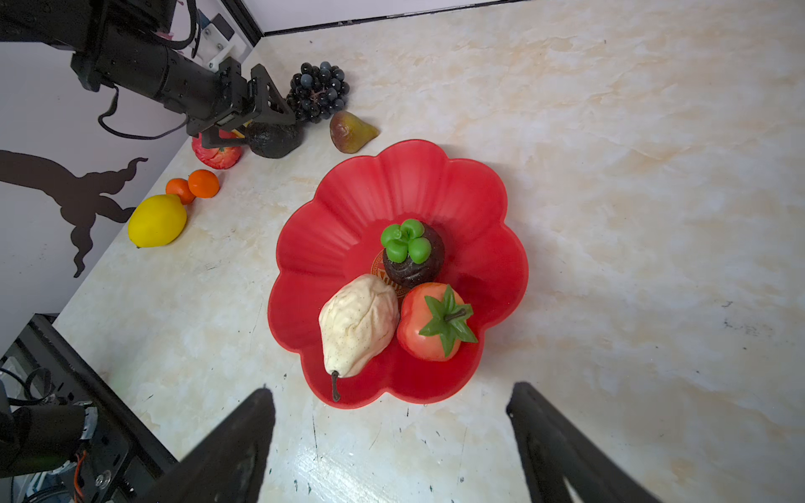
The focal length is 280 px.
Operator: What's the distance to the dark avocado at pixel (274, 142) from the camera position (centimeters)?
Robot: 44.4 cm
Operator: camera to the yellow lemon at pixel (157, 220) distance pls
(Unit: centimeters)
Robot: 43.5 cm
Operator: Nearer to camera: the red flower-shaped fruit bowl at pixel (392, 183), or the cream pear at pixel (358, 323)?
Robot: The cream pear
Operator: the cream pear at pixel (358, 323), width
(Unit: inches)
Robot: 3.2 in
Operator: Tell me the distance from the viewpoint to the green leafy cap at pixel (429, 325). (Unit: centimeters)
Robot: 20.9 cm
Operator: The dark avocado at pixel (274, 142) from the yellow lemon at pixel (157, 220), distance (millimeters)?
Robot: 212 mm
